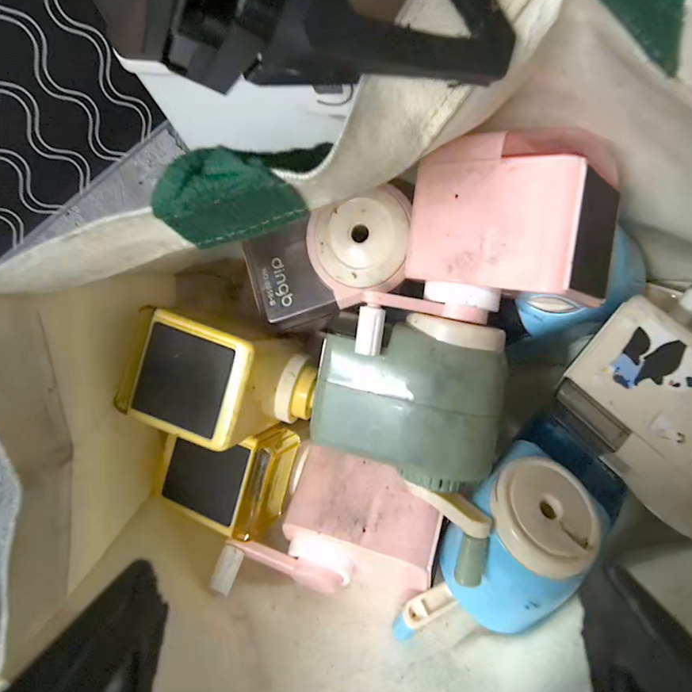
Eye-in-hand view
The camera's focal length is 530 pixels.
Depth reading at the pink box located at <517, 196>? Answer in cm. 21.9
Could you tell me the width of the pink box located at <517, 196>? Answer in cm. 8.7
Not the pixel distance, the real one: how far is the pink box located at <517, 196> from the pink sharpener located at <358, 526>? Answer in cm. 16.4
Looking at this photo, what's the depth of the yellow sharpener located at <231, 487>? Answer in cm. 26.4
